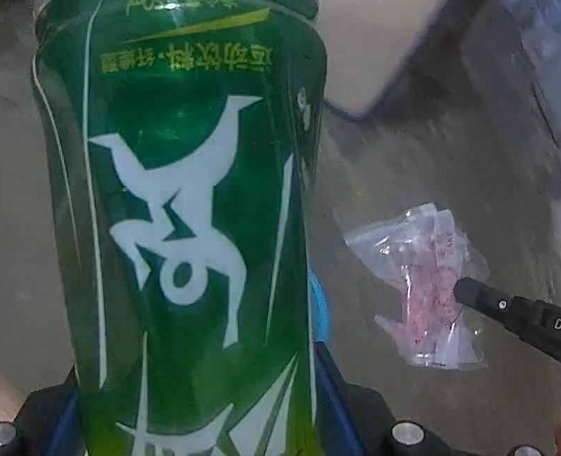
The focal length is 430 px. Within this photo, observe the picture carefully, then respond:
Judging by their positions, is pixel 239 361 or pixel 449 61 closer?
pixel 239 361

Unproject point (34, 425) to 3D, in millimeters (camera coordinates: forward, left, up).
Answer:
(69, 48, -40)

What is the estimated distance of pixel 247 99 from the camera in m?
0.077

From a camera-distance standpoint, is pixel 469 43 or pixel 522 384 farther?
pixel 469 43

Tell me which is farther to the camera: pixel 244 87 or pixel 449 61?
pixel 449 61

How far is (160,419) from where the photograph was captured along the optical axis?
0.074 m

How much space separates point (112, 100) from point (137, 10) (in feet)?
0.060

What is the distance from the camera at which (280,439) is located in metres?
0.083

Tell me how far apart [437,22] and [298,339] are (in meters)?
1.157

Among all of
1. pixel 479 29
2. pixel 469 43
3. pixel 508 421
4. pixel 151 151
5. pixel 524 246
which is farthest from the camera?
pixel 479 29

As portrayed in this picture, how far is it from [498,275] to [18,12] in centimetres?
169.6

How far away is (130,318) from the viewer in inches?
2.94

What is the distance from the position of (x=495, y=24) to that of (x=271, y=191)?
13.124 ft

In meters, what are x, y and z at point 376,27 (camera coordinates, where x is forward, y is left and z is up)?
(1.074, -0.281, 0.545)

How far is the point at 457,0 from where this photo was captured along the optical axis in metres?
0.946

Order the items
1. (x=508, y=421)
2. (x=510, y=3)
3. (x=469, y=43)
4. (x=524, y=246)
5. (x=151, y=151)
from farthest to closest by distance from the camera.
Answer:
(x=510, y=3), (x=469, y=43), (x=524, y=246), (x=508, y=421), (x=151, y=151)

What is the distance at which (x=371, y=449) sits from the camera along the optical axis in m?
0.075

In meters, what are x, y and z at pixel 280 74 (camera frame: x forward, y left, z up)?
(0.081, -0.001, 0.030)

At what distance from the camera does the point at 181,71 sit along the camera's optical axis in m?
0.072

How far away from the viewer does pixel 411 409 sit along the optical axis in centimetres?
82.1

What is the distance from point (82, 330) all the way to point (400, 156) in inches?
51.23

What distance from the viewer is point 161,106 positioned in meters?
0.072
